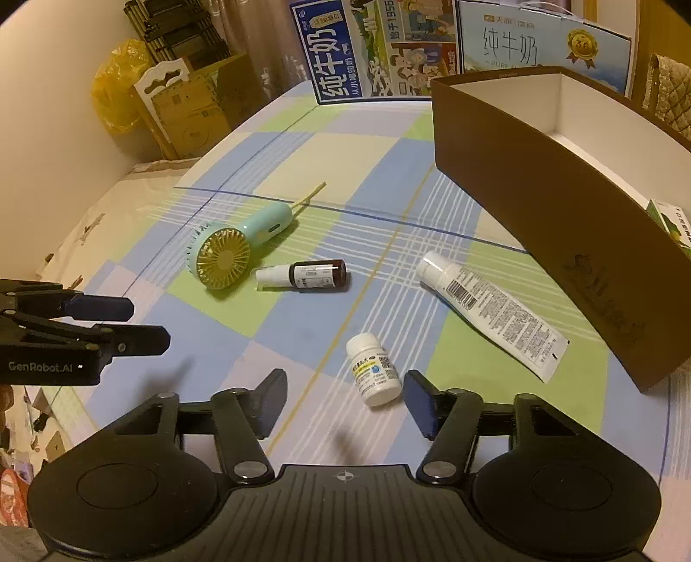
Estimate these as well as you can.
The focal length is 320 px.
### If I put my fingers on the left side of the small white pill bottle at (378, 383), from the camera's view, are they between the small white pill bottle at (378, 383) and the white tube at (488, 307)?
No

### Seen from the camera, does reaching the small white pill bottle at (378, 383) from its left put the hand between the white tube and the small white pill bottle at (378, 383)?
No

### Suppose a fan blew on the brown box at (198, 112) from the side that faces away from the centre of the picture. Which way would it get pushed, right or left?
Right

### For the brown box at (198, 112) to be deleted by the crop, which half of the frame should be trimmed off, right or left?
Left

